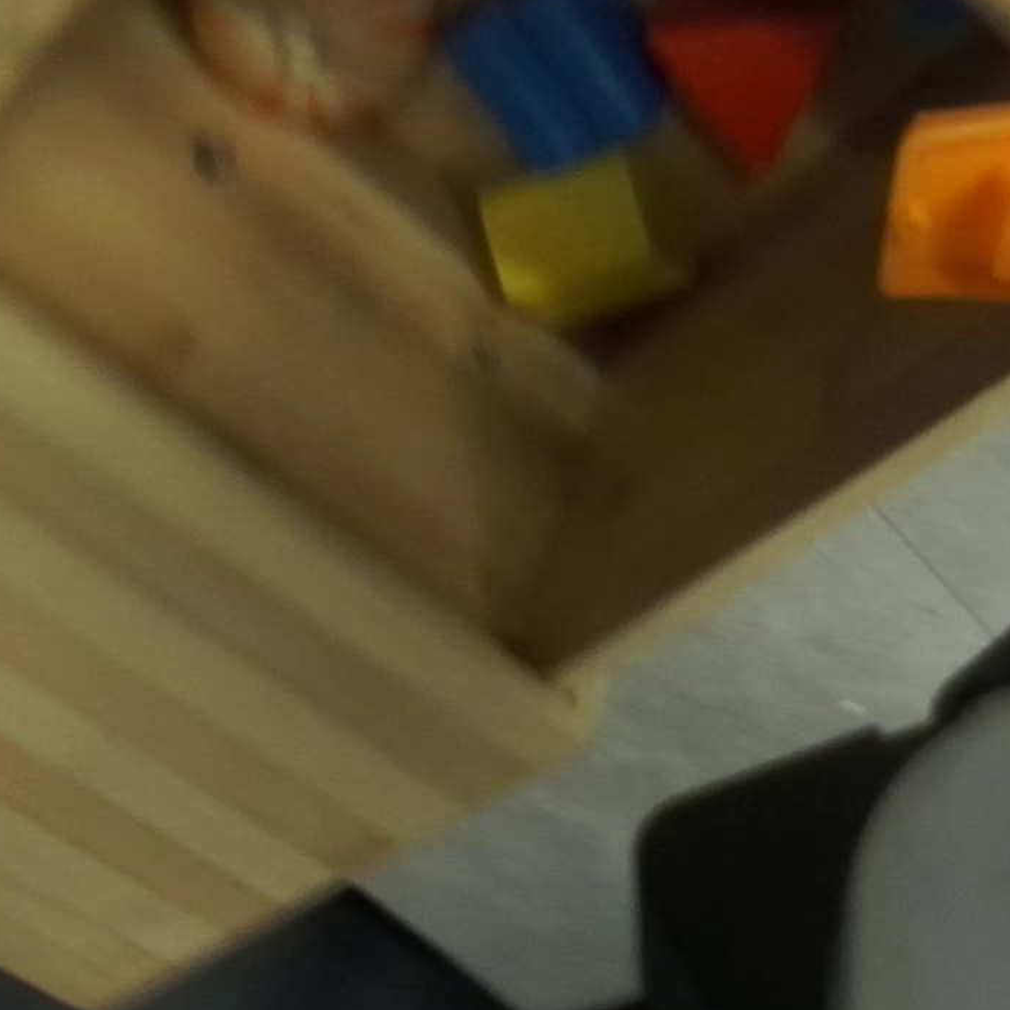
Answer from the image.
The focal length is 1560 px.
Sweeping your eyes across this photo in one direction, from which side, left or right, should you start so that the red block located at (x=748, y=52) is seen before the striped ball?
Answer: right
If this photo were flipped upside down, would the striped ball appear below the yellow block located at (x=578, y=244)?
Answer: yes
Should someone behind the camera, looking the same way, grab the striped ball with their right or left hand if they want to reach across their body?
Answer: right
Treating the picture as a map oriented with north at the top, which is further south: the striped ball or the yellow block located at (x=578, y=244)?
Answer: the yellow block
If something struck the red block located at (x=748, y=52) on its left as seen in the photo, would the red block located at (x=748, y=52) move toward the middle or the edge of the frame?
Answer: the edge
